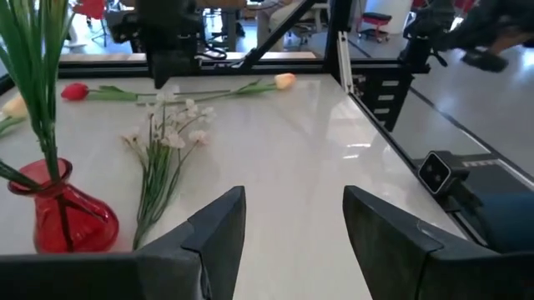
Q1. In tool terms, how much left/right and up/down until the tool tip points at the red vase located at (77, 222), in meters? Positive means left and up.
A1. [+0.182, -0.084]

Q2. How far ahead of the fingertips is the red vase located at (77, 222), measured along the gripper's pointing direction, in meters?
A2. 0.106

